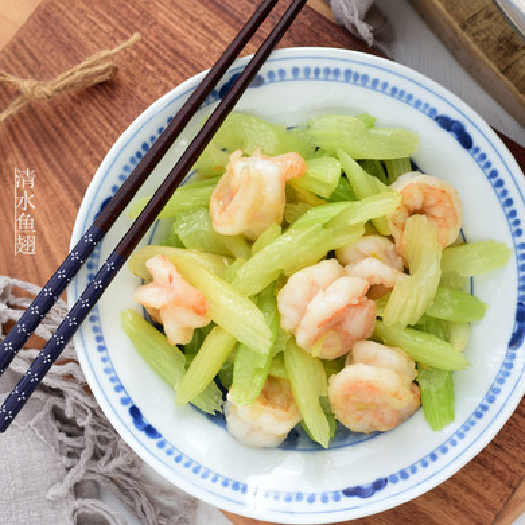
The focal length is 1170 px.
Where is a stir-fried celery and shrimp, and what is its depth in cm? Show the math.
Position in the image: (311, 283)
Endpoints: (123, 315), (508, 259)
Span in pixels = sqrt((508 - 123)^2 + (315 - 259)^2) = 389 px
Physical span: about 16.6 cm
Distance = focal length * physical span / span in pixels = 1170 * 16.6 / 389 = 49.9 cm
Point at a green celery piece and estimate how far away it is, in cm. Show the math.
Position in the image: (299, 247)
Endpoints: (233, 286), (376, 199)
Span in pixels = sqrt((376 - 233)^2 + (286 - 199)^2) = 167 px
Physical span: about 7.0 cm
Distance = focal length * physical span / span in pixels = 1170 * 7.0 / 167 = 49.0 cm
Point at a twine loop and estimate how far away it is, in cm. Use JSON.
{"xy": [27, 94], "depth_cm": 56.0}
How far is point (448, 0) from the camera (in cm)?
54.7
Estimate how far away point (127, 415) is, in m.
0.507
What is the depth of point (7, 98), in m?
0.574
